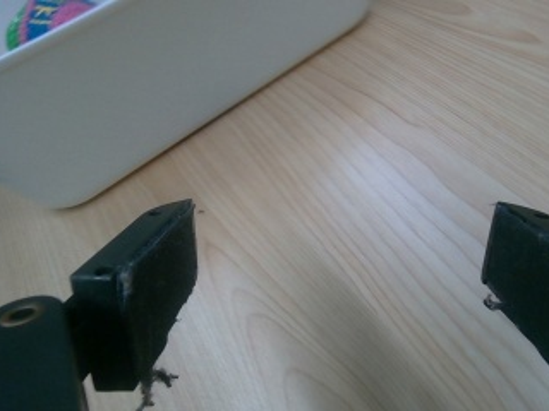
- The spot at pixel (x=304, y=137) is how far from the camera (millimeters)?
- Approximately 218 mm.
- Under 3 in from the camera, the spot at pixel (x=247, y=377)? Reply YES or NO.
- NO
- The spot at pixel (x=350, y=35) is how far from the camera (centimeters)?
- 25.6 cm from the camera.
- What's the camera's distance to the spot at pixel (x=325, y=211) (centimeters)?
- I'd estimate 18.9 cm.
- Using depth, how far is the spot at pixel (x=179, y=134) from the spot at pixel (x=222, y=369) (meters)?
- Roughly 0.137 m in a straight line.
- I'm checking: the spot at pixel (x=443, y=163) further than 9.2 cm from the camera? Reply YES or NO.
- YES
